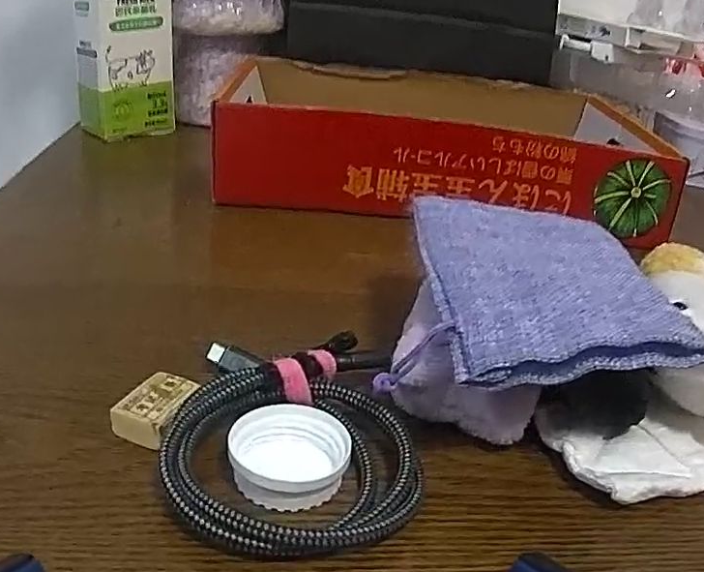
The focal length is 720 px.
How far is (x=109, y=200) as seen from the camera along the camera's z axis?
0.482 meters

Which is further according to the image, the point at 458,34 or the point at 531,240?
the point at 458,34

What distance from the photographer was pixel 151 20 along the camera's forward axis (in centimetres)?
60.3

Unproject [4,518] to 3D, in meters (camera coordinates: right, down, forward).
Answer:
(-0.114, 0.074, 0.208)

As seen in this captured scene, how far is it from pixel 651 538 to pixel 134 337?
0.235 metres

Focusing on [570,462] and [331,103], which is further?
[331,103]

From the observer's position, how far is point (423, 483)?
234mm

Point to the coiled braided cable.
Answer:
(196, 505)

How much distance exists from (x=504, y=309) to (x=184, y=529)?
12.8 centimetres

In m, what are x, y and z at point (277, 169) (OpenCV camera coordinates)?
(-0.048, -0.076, 0.467)

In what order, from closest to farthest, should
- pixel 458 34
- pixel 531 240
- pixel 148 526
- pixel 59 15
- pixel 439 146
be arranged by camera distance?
1. pixel 148 526
2. pixel 531 240
3. pixel 439 146
4. pixel 458 34
5. pixel 59 15

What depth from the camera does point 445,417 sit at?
0.875ft

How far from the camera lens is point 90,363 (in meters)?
0.297

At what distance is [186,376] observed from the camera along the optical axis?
0.293 meters

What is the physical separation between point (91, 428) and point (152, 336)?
0.073 metres

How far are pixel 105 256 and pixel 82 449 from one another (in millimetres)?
178

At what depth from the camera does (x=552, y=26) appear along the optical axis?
650 mm

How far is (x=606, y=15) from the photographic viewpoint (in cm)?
76.2
